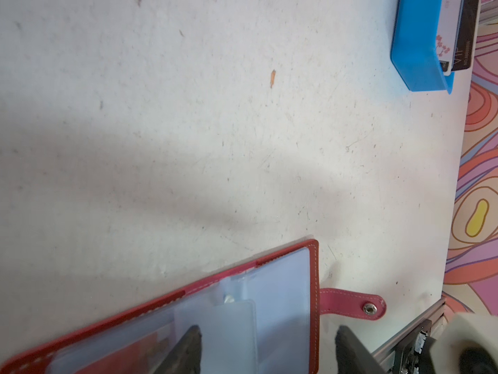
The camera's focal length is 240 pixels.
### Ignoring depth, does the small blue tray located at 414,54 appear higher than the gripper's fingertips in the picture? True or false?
True.

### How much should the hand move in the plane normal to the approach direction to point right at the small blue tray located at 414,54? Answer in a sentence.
In the gripper's frame, pointing the fingers straight at the small blue tray located at 414,54 calls for a shift of 5.3 in to the right and 4.2 in up.

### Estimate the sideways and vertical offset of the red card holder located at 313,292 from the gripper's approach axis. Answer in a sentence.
The sideways and vertical offset from the gripper's axis to the red card holder located at 313,292 is 1.3 in to the right and 1.6 in down.

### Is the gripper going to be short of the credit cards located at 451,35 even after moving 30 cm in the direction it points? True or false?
false

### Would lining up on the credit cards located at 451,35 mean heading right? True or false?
true

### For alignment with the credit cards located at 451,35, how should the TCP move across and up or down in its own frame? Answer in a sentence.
The sideways and vertical offset from the gripper's axis to the credit cards located at 451,35 is 7.1 in to the right and 4.9 in up.

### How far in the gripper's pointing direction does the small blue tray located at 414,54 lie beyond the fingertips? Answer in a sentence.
The gripper's remaining advance to be level with the small blue tray located at 414,54 is 7.4 in.

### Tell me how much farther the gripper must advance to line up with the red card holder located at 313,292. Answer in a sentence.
For the fingertips to be even with the red card holder located at 313,292, the arm must advance 2.6 in.

